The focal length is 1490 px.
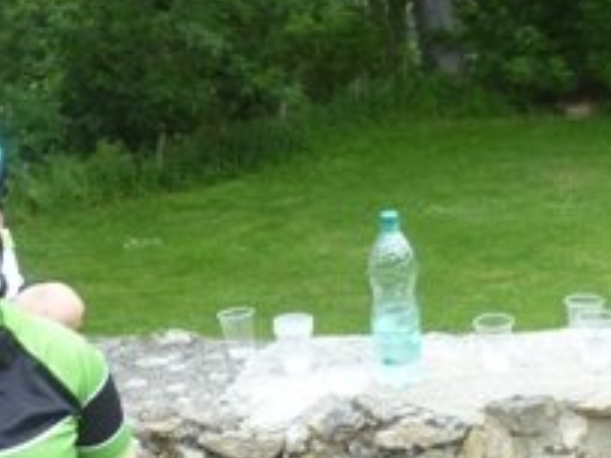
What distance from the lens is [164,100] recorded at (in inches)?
586

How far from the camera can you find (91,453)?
7.51 feet

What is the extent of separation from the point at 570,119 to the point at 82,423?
13712 mm

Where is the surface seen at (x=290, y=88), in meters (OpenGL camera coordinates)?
(-0.15, 1.42, -15.10)

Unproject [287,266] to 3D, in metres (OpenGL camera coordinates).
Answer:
(-0.13, -0.27, -10.61)

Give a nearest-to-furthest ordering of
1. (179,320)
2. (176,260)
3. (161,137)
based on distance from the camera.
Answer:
(179,320)
(176,260)
(161,137)

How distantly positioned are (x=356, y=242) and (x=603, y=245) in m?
1.88

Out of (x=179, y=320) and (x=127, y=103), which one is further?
(x=127, y=103)

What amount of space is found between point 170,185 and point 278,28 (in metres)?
2.11

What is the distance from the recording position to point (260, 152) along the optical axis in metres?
14.7

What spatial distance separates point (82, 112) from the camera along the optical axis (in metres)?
15.3

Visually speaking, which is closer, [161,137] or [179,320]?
[179,320]

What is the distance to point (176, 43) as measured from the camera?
47.8 feet

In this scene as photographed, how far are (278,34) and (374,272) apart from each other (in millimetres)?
12039

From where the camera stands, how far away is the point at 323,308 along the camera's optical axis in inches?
367

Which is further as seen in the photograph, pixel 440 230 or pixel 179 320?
pixel 440 230

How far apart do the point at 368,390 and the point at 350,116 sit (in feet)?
40.4

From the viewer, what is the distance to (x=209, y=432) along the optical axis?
10.3ft

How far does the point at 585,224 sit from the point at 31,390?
9.17 meters

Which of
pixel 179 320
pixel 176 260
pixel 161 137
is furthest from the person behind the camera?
pixel 161 137

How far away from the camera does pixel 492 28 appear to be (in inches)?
643

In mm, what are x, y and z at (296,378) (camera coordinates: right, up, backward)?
(-20, -332, -3320)

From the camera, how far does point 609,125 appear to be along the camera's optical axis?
1503 centimetres
